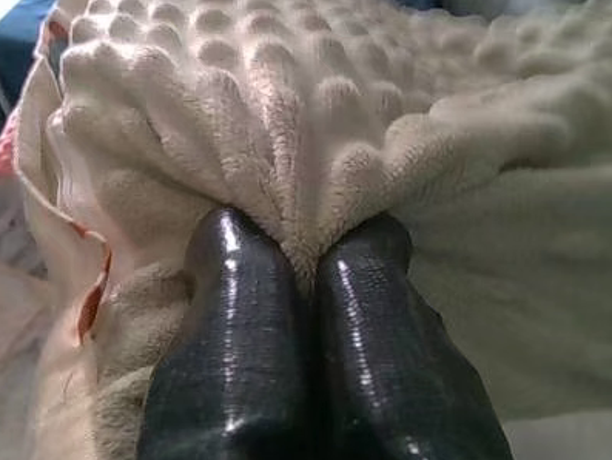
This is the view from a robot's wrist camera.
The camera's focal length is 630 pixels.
Distance from the pillow at [367, 99] to the spot at [580, 349] (millimetres)? Roughly is fine. Digits only. -> 58
Distance from the spot at [446, 352] to the spot at [230, 115] (millimetres)? Roughly is fine. Digits only. -> 53
Distance from the spot at [572, 161] to the spot at [247, 71] (millimetres)? Roughly is fine. Digits only. -> 62
Distance from the spot at [608, 272] to the spot at [258, 365] (millimetres)? Roughly is fine. Digits only. -> 77
Estimate how far from the lens the pillow at [367, 99] is. I need it in millimetres. Roughly is fine. Digits only. -> 116
The spot at [608, 272] is further than the spot at [446, 352] by how much (millimetres)? Roughly is fine. Digits only. -> 46
Could you estimate how far the spot at [572, 161] is from the camera (millimetres)? Roughly is fine. Digits only. -> 116
How far does the spot at [580, 349] lie from the point of view of this shot (millimetres)? Roughly is fine. Digits only. -> 116
